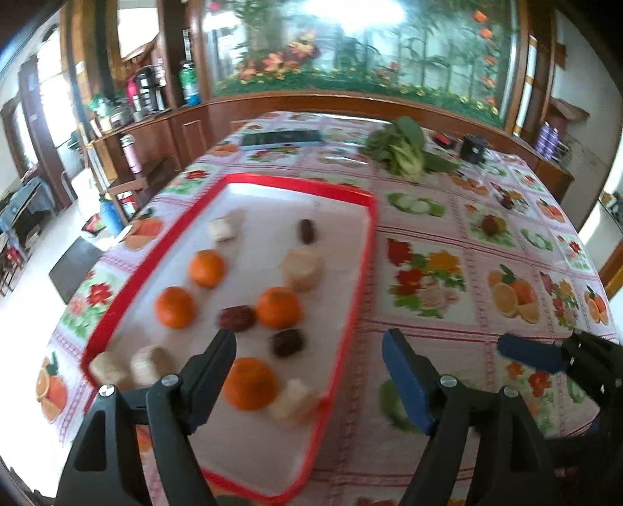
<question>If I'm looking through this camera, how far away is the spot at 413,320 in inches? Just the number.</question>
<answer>7.4</answer>
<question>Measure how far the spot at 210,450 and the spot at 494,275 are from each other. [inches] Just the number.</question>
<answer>12.7</answer>
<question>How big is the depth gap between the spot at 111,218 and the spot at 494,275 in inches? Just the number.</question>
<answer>39.1</answer>
